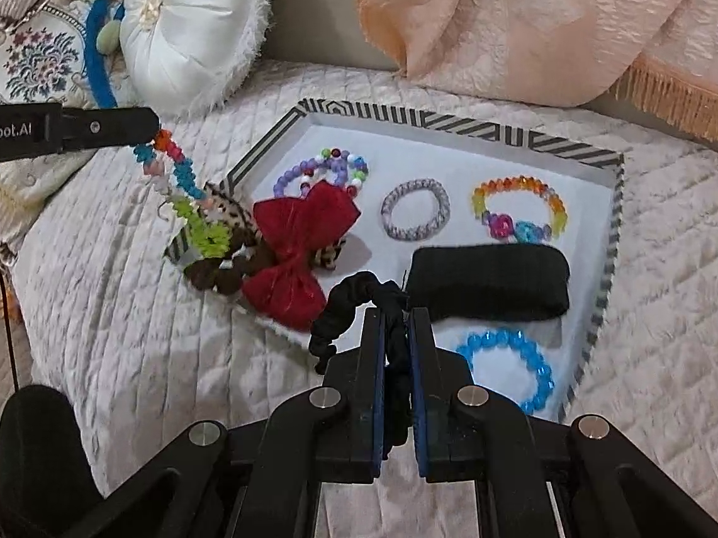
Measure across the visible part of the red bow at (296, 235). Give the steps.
Physical size: about 10.3 cm
Edge pixels: (266, 314), (317, 183)
Apparent size = sqrt((317 - 266)^2 + (314 - 183)^2) = 141 px
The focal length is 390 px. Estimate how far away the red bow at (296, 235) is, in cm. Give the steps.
Depth = focal length * physical size / apparent size = 390 * 10.3 / 141 = 28.5 cm
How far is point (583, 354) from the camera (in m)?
0.191
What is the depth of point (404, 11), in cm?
39.0
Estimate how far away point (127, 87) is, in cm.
60.3
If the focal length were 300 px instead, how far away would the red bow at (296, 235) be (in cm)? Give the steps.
Depth = focal length * physical size / apparent size = 300 * 10.3 / 141 = 21.9 cm
